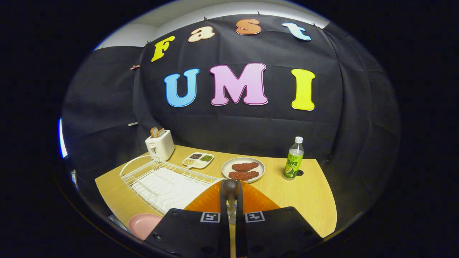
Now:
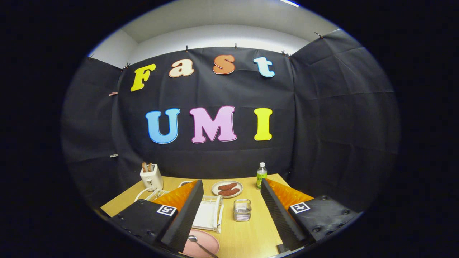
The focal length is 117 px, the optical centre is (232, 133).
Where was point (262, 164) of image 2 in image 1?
[299, 139]
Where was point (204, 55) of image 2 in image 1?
[225, 21]
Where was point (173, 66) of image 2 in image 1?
[192, 34]
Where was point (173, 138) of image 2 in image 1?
[190, 100]
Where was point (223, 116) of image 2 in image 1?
[251, 74]
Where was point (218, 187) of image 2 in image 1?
[232, 166]
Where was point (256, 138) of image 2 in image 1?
[293, 105]
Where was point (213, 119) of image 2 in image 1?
[237, 77]
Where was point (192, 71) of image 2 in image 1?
[212, 34]
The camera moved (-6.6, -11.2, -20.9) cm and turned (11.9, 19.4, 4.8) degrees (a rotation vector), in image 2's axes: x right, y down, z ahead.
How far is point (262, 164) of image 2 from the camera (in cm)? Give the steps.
In image 1: (299, 139)
Lens distortion: too large to triangulate
Depth: about 62.3 cm
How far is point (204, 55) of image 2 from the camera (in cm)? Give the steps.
In image 1: (225, 21)
Lens distortion: too large to triangulate
Depth: about 83.5 cm
